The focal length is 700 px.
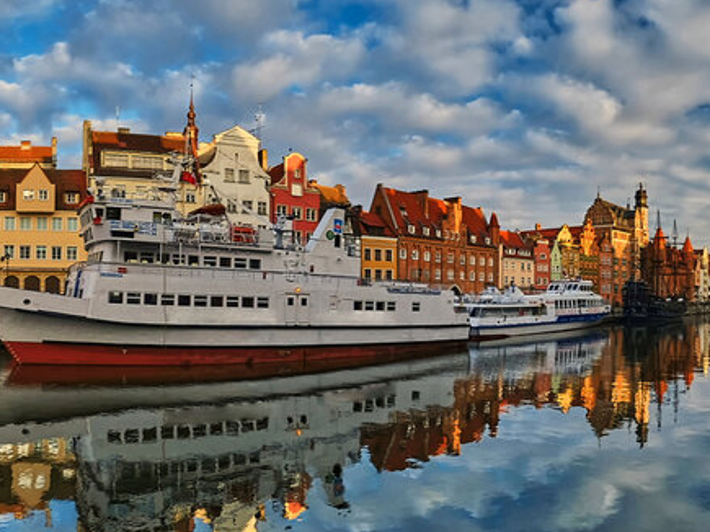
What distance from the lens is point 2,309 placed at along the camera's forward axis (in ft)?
93.1

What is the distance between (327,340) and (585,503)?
2357cm

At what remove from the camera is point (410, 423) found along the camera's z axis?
2044 cm

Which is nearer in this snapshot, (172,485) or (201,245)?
(172,485)

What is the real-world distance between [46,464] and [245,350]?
720 inches

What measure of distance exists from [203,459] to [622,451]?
9779 mm

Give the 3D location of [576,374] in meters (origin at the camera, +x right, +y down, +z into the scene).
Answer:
(10.06, 4.99, 33.17)

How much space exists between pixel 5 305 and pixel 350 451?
18.5 m

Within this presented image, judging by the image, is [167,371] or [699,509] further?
[167,371]

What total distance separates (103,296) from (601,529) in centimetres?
2339

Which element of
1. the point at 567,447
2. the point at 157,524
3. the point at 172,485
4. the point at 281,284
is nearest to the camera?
the point at 157,524

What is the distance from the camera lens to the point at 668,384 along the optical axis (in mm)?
29281

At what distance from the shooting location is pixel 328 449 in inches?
671

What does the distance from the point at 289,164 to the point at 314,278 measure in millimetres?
23664

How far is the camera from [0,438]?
17079 millimetres

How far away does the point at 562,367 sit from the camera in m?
36.0

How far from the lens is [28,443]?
16.7 meters

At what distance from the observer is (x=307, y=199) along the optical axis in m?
58.6

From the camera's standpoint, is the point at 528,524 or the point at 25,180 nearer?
the point at 528,524

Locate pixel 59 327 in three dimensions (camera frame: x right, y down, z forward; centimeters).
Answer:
(-1287, 266, 2915)

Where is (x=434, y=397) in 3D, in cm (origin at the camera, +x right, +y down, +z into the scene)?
(280, 471, 2537)

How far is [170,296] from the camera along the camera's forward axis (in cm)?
3108

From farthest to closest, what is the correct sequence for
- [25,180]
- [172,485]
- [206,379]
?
1. [25,180]
2. [206,379]
3. [172,485]
